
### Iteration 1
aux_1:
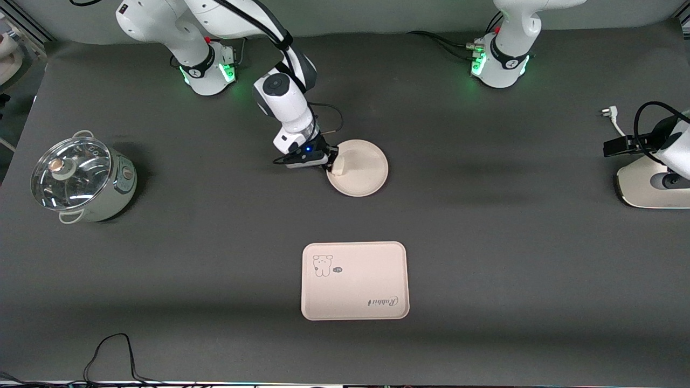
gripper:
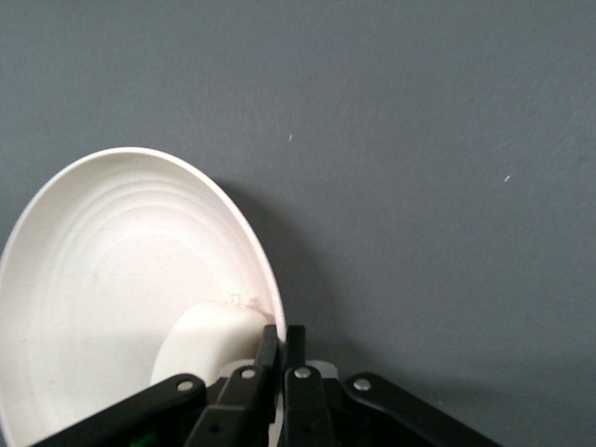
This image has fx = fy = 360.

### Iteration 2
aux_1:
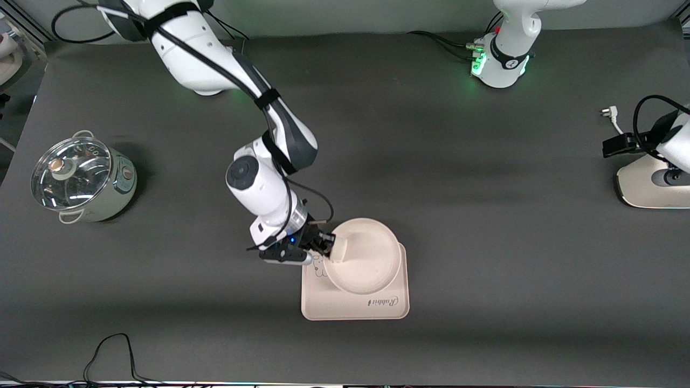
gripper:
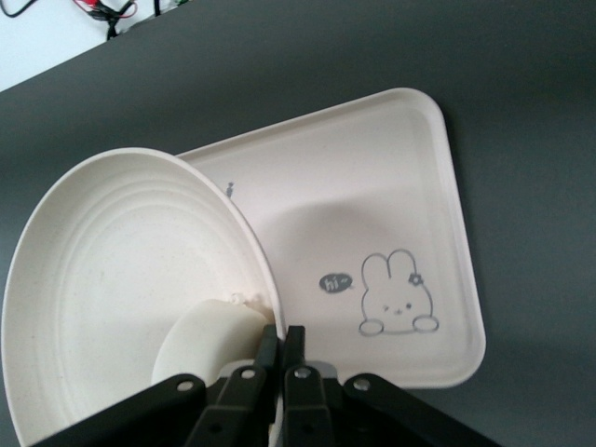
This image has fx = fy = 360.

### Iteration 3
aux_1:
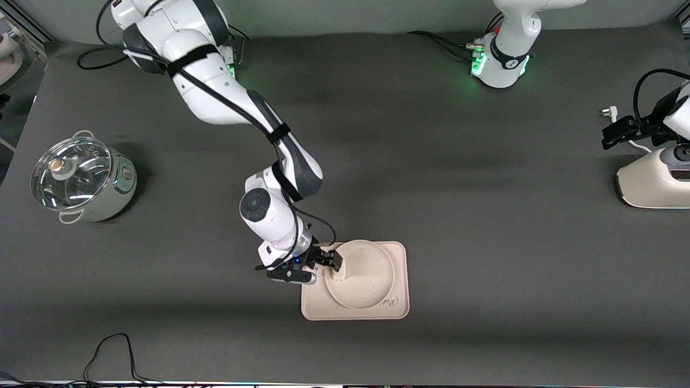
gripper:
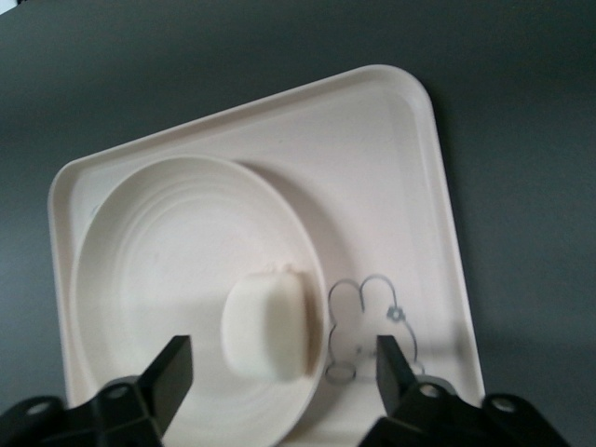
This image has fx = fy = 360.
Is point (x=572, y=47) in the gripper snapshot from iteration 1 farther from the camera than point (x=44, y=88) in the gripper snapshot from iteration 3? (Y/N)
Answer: N.
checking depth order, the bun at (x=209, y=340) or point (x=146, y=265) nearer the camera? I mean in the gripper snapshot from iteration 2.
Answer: bun at (x=209, y=340)
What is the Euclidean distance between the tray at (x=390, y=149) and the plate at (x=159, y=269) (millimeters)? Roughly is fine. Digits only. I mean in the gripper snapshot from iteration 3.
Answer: 183
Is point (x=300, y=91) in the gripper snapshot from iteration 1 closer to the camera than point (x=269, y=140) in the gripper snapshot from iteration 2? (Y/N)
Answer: Y.
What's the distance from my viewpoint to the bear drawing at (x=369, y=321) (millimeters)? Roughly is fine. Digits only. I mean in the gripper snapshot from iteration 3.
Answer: 213
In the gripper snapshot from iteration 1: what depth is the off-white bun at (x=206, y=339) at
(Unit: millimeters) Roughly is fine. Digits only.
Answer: 160
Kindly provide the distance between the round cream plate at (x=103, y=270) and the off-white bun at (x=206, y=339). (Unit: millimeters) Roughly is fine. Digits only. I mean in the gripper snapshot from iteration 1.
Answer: 84
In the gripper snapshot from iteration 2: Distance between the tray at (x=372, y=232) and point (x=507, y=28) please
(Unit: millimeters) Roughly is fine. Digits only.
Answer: 177
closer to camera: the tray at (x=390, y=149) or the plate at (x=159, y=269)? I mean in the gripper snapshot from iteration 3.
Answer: tray
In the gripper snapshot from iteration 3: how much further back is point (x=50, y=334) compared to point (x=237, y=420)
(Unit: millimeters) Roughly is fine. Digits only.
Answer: 66
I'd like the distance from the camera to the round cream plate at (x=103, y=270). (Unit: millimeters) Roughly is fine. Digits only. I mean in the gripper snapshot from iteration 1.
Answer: 202
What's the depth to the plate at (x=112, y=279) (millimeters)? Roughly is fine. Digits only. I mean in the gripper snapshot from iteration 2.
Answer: 215
